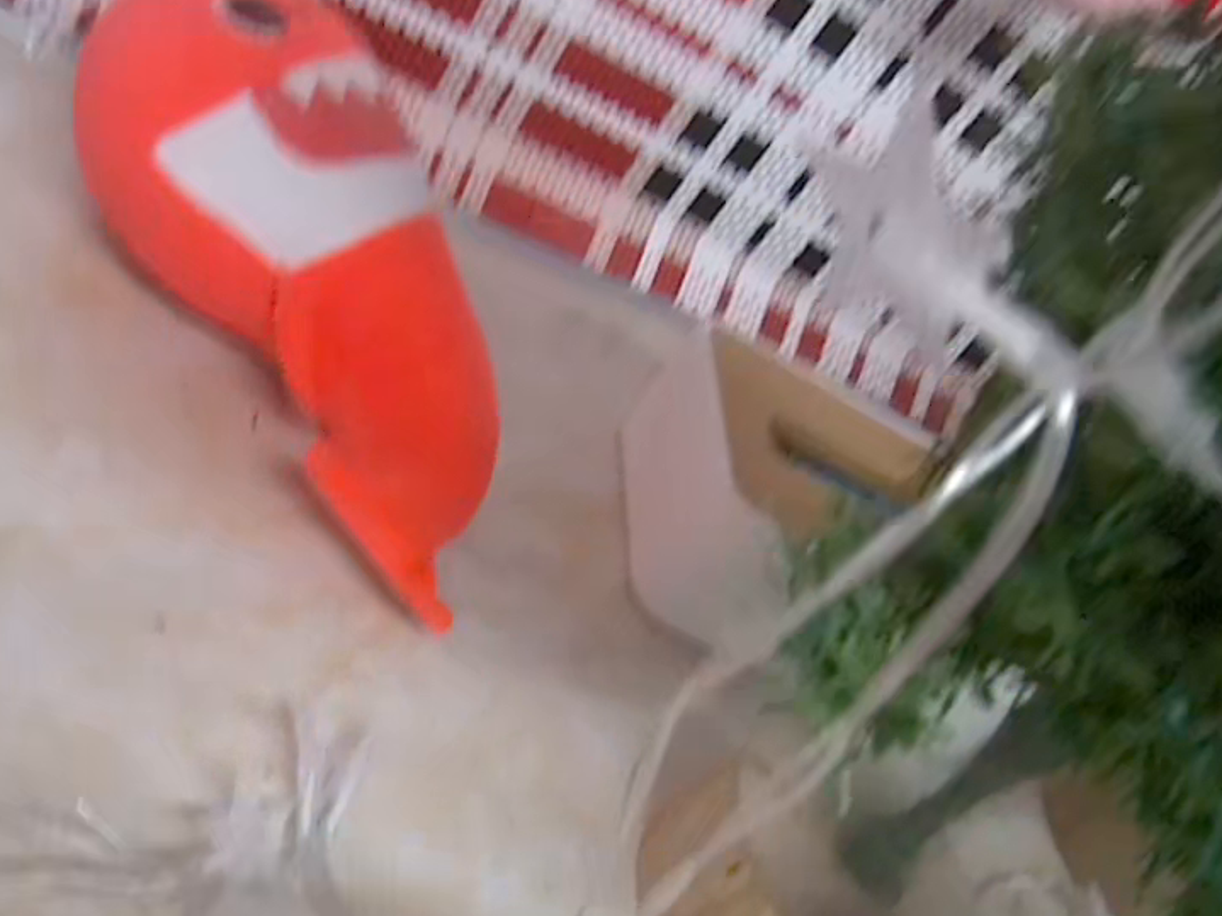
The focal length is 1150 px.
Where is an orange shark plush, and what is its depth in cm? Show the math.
Location: (255, 177)
Opposite edges: (214, 321), (419, 161)
Apparent size = √((419 − 214)² + (321 − 161)²) = 260 px
Actual size ≈ 8.2 cm
Distance from the camera = focal length × actual size / apparent size = 1150 × 8.2 / 260 = 36.3 cm
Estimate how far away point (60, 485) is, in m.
0.34
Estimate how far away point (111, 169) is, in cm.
34.8
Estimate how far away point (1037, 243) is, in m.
0.23
